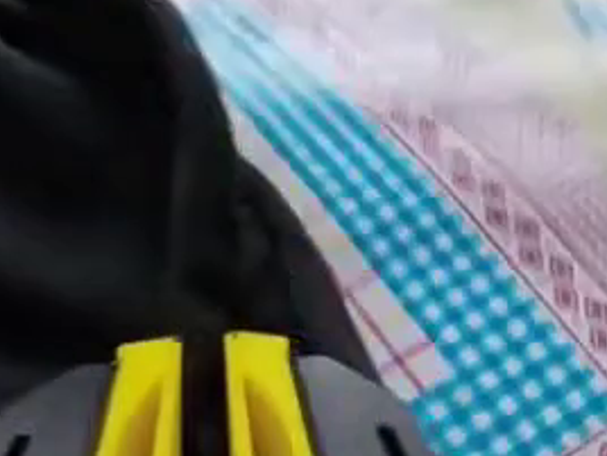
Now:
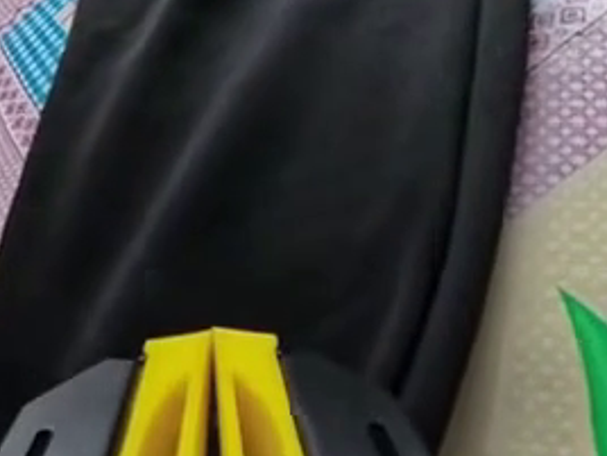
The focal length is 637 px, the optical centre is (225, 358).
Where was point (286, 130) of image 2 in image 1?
out of view
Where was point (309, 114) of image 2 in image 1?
out of view
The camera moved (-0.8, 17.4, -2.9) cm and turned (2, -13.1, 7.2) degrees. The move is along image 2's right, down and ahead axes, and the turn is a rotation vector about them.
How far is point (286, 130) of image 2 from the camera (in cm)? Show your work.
Same point in image 1: out of view, so can't triangulate
Depth by eye: about 21.6 cm
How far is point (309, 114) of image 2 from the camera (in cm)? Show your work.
Same point in image 1: out of view, so can't triangulate
Depth by eye: about 21.4 cm
